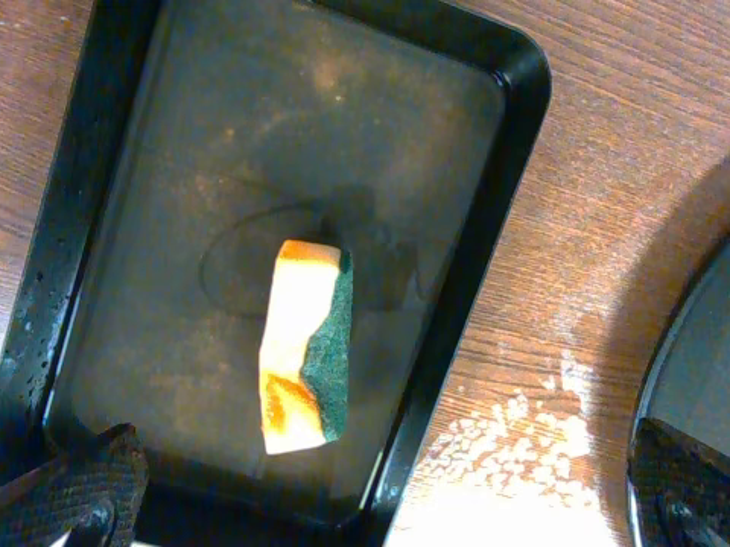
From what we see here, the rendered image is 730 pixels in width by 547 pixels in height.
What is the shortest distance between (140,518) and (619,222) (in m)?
0.289

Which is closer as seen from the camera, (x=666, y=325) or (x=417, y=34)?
(x=417, y=34)

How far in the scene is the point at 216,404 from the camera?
0.264 meters

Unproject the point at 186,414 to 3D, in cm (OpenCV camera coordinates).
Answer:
(-9.4, 7.4, 26.4)

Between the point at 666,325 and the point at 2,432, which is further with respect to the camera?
the point at 666,325

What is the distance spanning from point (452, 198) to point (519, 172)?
0.150 feet

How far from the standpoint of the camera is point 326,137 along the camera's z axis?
9.77 inches

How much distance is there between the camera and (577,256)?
0.858 feet

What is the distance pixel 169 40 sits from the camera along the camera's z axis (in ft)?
0.786

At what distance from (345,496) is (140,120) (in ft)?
0.730

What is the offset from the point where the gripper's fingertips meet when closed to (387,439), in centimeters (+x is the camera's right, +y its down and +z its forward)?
(0.8, 5.7, 17.5)

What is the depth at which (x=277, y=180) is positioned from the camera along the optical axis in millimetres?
250

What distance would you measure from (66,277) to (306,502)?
6.66 inches

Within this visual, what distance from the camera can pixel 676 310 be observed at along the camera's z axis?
26.7 centimetres

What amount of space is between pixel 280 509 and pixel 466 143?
22.1 centimetres

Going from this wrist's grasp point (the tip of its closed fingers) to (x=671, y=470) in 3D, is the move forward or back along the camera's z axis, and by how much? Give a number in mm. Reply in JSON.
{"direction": "back", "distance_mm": 18}

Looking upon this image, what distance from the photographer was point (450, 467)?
0.902ft

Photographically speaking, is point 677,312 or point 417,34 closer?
point 417,34

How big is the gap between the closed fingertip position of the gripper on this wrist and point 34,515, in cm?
5.6

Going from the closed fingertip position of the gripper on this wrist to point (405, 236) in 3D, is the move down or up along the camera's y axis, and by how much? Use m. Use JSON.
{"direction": "up", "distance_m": 0.053}

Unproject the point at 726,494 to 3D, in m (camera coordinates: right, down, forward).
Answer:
(0.050, 0.031, 0.065)

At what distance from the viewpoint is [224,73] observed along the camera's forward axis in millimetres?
242

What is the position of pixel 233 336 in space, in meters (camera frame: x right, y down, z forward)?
(-0.068, 0.033, 0.260)

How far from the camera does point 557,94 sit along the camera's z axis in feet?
0.821

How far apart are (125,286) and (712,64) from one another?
0.327 metres
